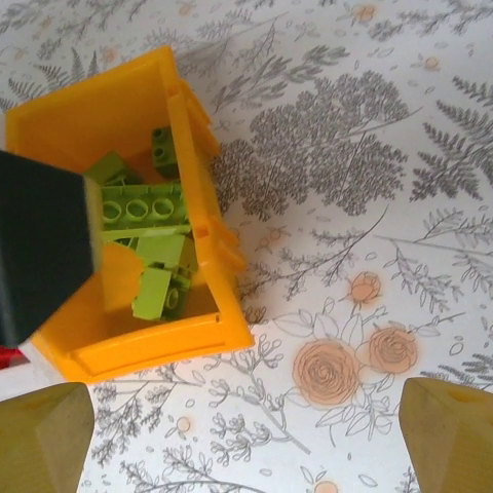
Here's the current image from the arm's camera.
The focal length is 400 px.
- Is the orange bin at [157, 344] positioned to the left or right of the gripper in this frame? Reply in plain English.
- To line up with the orange bin at [157, 344], the gripper must shift left.
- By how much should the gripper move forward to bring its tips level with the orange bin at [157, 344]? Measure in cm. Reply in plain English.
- To be level with the orange bin at [157, 344], the gripper must still advance 11.8cm.
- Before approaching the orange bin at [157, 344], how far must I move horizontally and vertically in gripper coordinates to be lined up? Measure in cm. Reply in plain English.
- The alignment correction needed for the orange bin at [157, 344] in the gripper's frame is 4.9cm to the left and 7.9cm down.
